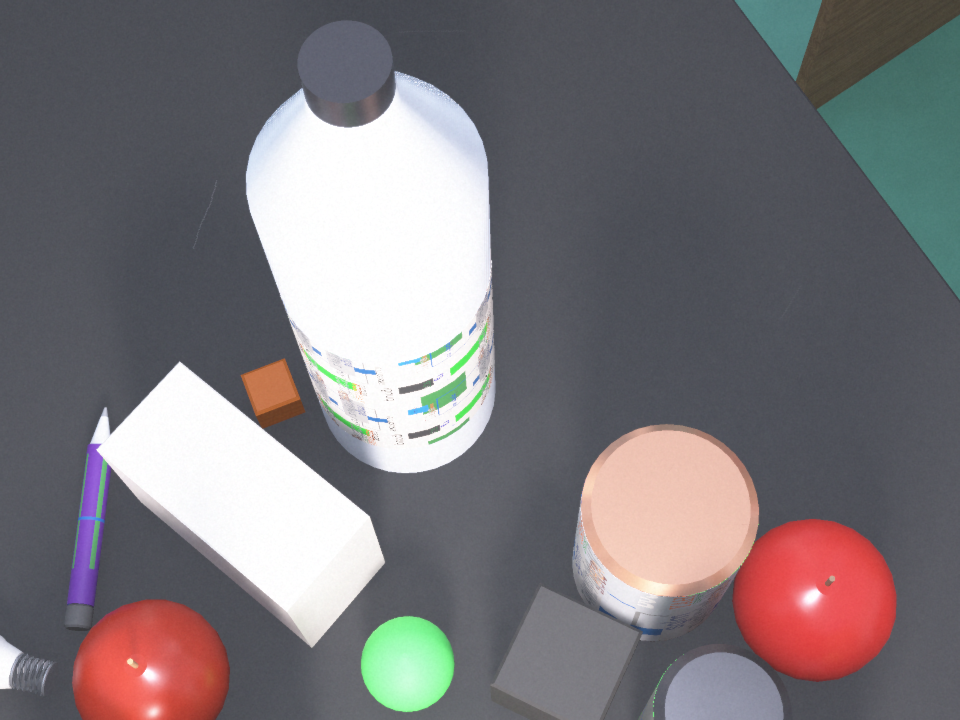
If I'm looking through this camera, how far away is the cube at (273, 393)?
758 millimetres

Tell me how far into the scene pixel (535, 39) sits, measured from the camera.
851 millimetres

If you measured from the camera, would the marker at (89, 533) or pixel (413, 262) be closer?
pixel (413, 262)

